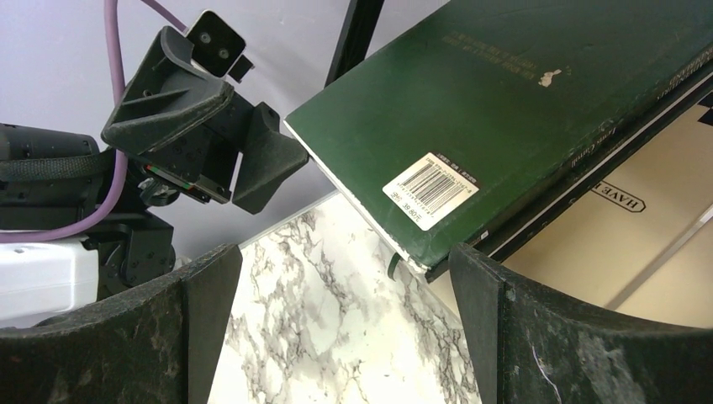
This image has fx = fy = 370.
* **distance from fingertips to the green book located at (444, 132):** 8.5 cm
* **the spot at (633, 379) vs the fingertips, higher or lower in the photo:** lower
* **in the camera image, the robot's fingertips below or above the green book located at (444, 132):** below
